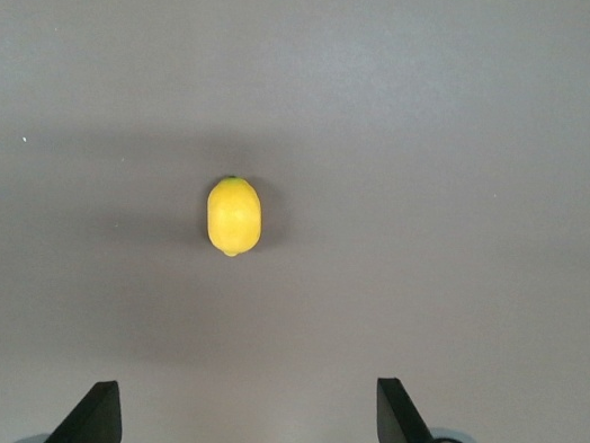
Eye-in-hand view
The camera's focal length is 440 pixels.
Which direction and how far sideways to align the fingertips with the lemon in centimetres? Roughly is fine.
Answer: left 3 centimeters
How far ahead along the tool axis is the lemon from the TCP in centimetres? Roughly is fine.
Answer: ~32 centimeters
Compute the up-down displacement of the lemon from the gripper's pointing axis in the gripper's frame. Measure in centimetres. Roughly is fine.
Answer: up 5 centimeters
